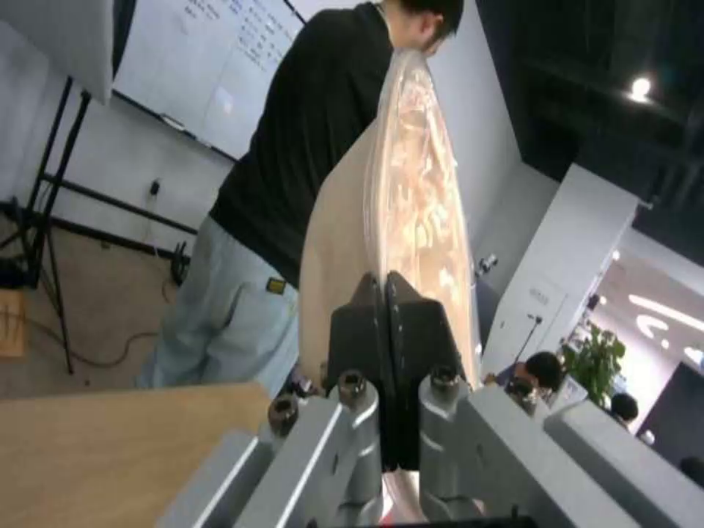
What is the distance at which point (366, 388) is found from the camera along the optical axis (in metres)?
0.099

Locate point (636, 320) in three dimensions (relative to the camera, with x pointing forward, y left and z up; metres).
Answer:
(4.769, -3.838, -0.522)

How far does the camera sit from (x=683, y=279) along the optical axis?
4.506 metres

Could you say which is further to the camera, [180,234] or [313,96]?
[180,234]

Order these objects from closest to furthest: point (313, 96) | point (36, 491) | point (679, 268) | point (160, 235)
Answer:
1. point (36, 491)
2. point (313, 96)
3. point (160, 235)
4. point (679, 268)

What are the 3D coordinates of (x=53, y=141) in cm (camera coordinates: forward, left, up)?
(181.5, 151.6, 48.8)

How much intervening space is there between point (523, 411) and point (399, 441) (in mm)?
38

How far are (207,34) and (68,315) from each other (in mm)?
1373

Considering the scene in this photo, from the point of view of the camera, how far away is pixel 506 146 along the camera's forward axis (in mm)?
5068

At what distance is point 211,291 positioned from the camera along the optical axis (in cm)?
93.5

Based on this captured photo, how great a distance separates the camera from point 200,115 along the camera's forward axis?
2.270 metres

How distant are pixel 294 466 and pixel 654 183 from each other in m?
5.898

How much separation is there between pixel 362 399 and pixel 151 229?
284.6 centimetres

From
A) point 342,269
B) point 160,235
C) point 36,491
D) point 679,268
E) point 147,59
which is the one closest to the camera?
point 342,269

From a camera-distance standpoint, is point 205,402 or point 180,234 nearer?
point 205,402

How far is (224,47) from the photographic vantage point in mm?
2182

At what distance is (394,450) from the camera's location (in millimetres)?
104

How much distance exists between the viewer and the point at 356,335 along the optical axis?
0.379 feet

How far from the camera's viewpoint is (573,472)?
0.066 meters

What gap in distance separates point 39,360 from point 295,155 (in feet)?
4.650

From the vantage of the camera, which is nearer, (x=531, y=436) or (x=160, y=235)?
(x=531, y=436)

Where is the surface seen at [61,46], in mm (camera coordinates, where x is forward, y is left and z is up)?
(1077, 877, 507)

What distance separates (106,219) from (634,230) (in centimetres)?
602.4
